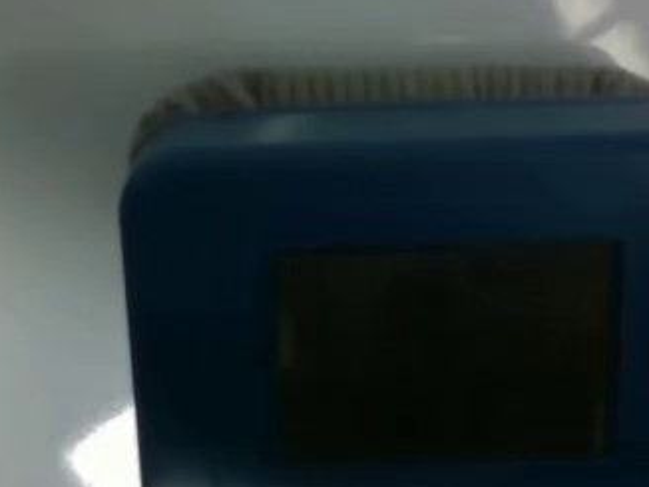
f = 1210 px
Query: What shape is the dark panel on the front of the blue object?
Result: The dark panel is rectangular.
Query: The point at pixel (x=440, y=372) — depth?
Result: 10.8 cm.
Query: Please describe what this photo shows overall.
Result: A dark blue object with rounded corners and a dark rectangular panel fills much of the view. A greyish ridged or bristly strip runs along its top edge. It is against a pale, shiny surface with bright reflections, and the picture is blurry.
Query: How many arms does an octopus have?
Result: An octopus has eight arms.
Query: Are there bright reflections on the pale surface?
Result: Yes, there are bright patches of light on it.
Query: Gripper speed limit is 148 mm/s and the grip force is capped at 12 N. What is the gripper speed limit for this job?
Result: The gripper speed limit is 148 mm/s.
